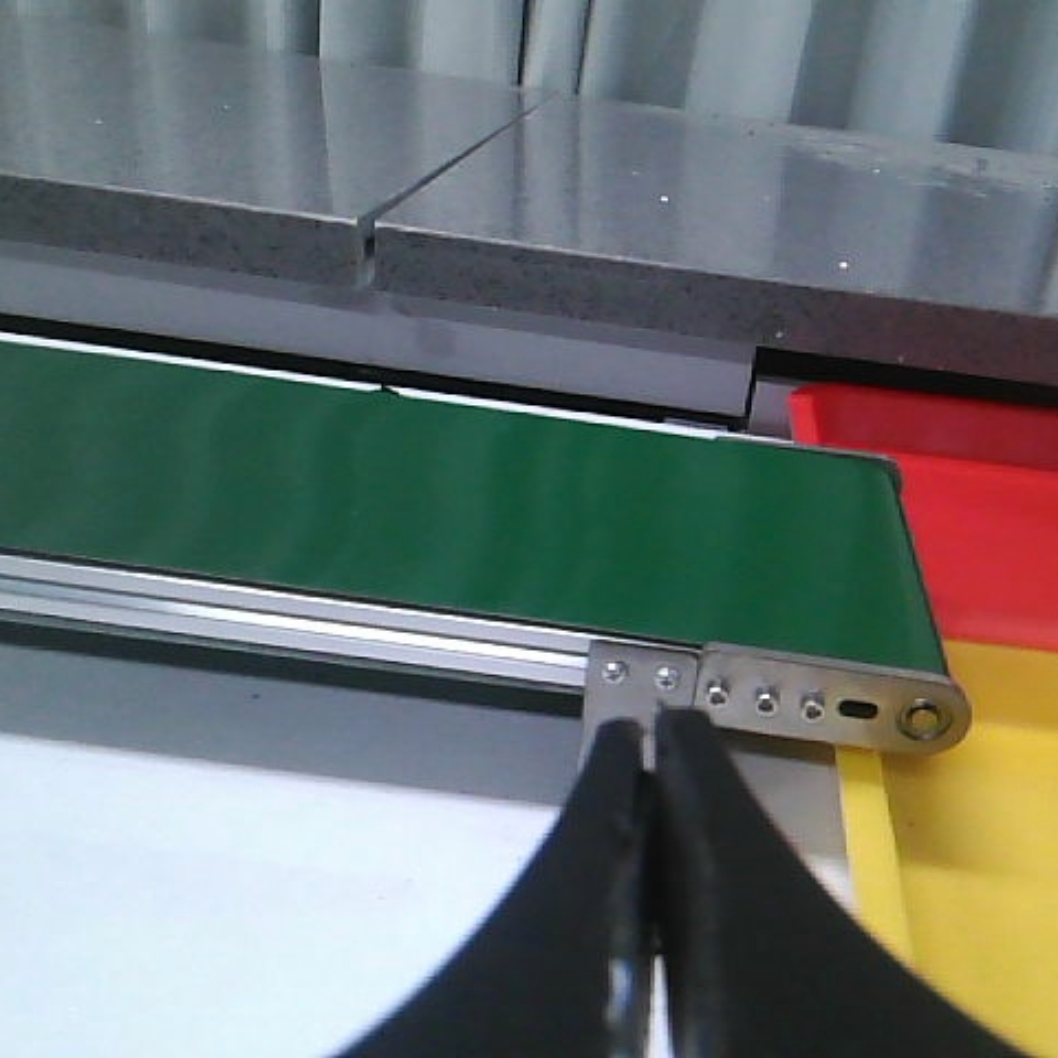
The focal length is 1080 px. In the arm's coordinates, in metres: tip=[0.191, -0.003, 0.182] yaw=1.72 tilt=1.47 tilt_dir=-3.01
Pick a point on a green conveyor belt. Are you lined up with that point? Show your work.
Green conveyor belt: at (177, 468)
Going straight down, the gripper lands: below the picture
Gap right in the picture ~ -0.159 m
Gap up in the picture ~ 0.259 m
Picture right, in the arm's axes = (cos(yaw), sin(yaw)) = (cos(1.72), sin(1.72)) = (-0.149, 0.989)
Picture up, in the arm's axes = (-sin(yaw), cos(yaw)) = (-0.989, -0.149)
Move = gap right * picture right + gap up * picture up = -0.159 * (-0.149, 0.989) + 0.259 * (-0.989, -0.149) = (-0.232, -0.196) m
New position = tip + move = (0.191, -0.003) + (-0.232, -0.196) = (-0.041, -0.199) m
Distance to move = sqrt((-0.232)**2 + (-0.196)**2) = 0.304 m
Lined up (within 0.02 m)? 0.304 >= 0.02, so no
